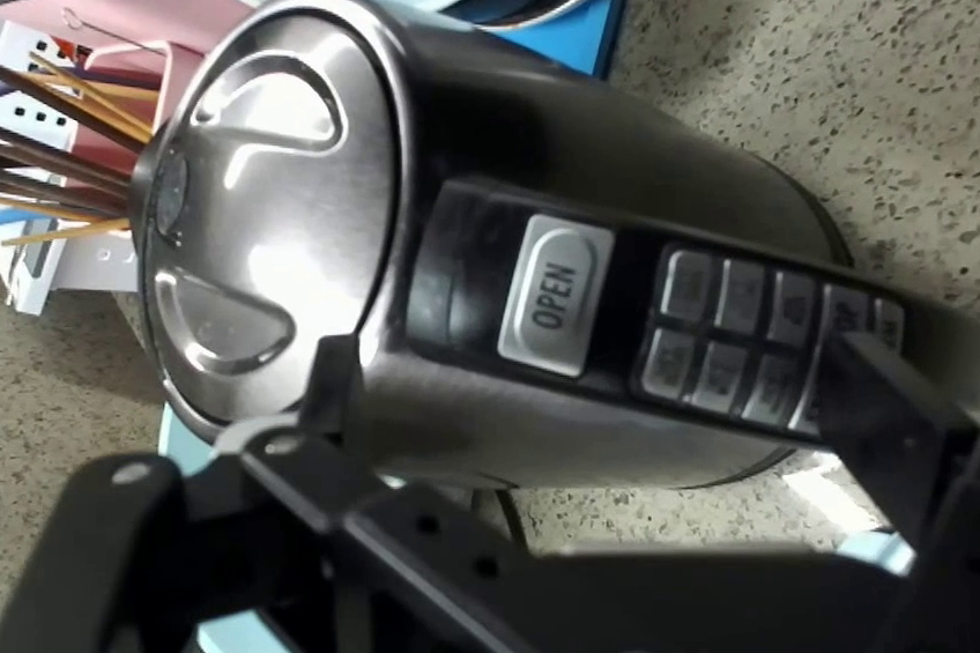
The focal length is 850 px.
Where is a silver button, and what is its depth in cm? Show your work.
Pixel: (690, 267)
Endpoints: (681, 318), (692, 252)
Size in the image = √((692 − 681)² + (318 − 252)²) = 67 px
True size ≈ 1.3 cm
Depth = focal length × true size / size in the image = 850 × 1.3 / 67 = 16.5 cm
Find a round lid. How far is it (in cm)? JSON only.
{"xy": [269, 169], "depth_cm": 20.0}
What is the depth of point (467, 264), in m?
0.164
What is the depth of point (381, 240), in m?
0.170
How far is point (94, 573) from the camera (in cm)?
8.9
